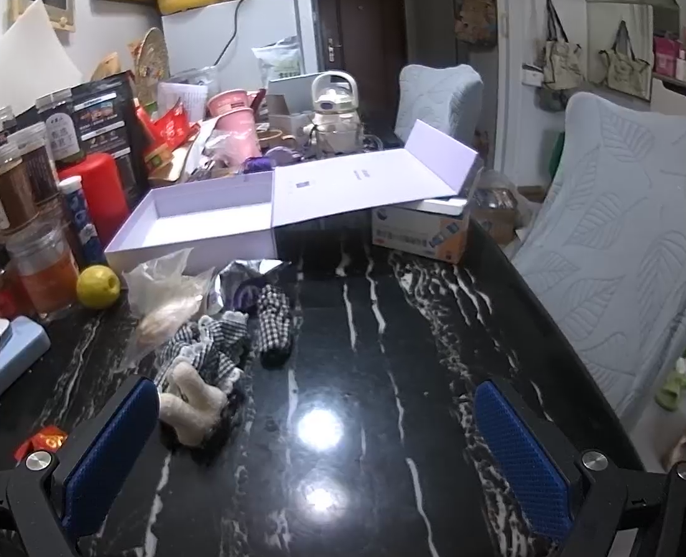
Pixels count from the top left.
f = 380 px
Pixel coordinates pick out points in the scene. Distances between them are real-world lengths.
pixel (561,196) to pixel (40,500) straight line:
77.3 cm
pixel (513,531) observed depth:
19.4 cm
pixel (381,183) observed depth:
48.7 cm
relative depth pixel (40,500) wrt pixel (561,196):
-58.0 cm
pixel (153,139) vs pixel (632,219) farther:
pixel (153,139)
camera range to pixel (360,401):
29.9 cm
